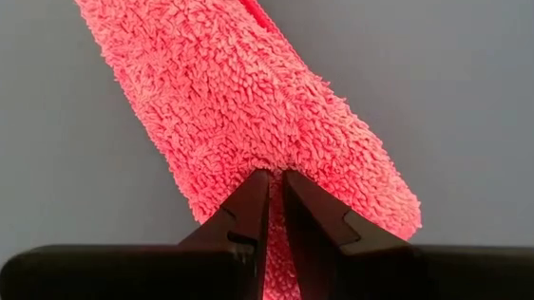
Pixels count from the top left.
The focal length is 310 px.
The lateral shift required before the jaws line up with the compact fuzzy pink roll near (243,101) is 1 cm left.
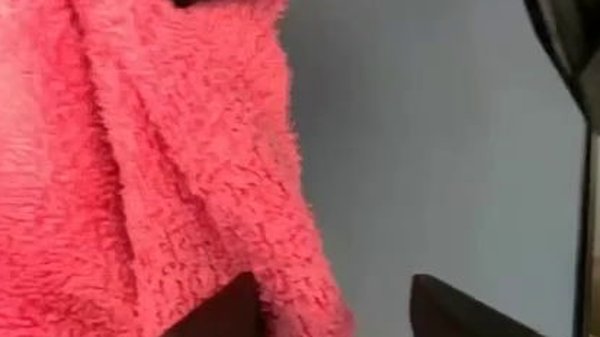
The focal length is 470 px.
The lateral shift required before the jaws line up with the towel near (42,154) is 7 cm left.
